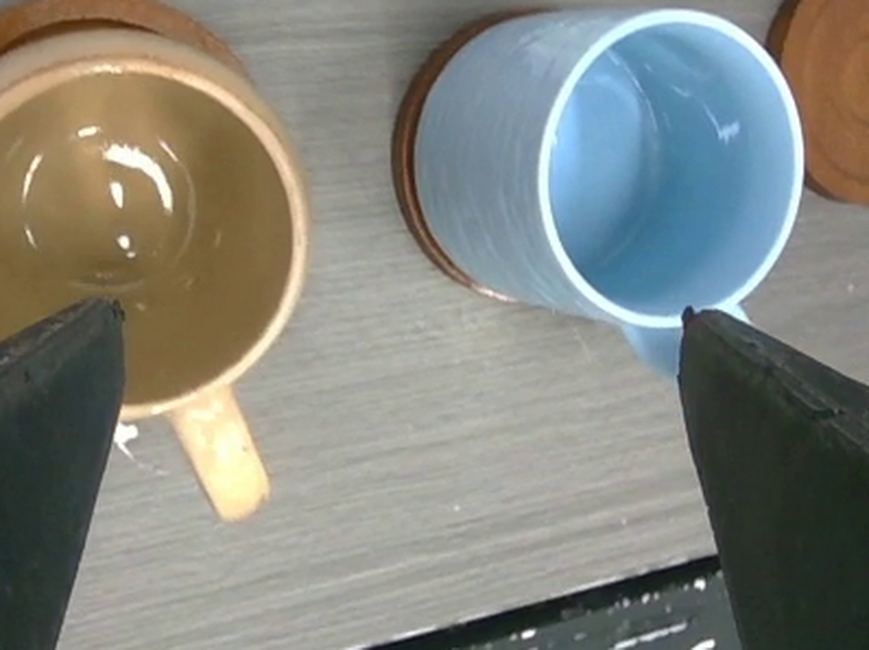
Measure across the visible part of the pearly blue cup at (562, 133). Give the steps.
Real span ≈ 12.1 cm
Endpoints: (439, 75), (784, 239)
Apparent span = sqrt((784 - 439)^2 + (239 - 75)^2) = 382 px
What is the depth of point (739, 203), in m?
0.302
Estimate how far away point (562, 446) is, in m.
0.375
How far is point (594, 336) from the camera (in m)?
0.376
